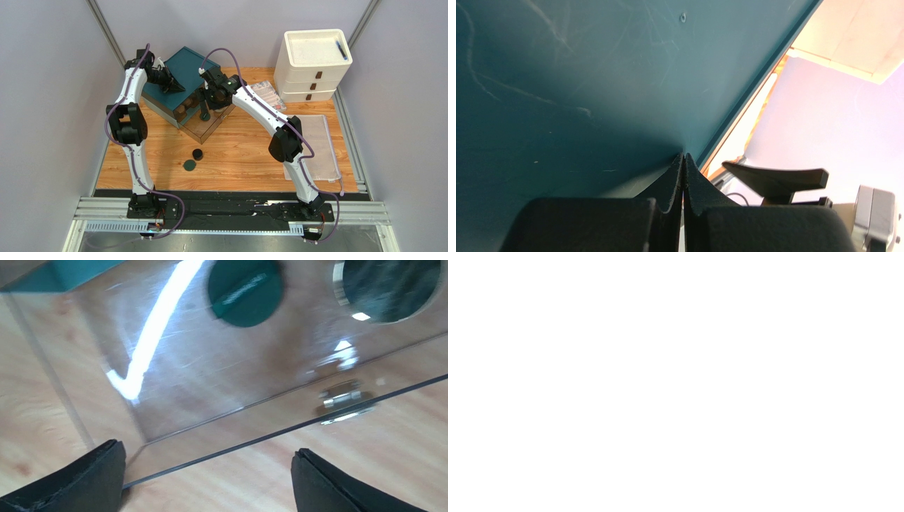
[request] How far off is the dark green compact at <244, 287> from whoever took this picture? Report lengths in millimetres. Number only.
[reply] 248
[request] how far is it the dark green compact at <244, 287> to the surface at <177, 310>
Report lengths in millimetres. Number only.
[reply] 58
[request] What is the distance between the camera and the surface at <325, 348>? Report lengths in millimetres. Number only.
[reply] 268
[request] What distance is the surface at <177, 310> from the camera at? Report lengths in millimetres. Number only.
[reply] 279
[request] Estimate the camera's range to the surface at <428, 406>. Report lengths in millimetres. Number only.
[reply] 266
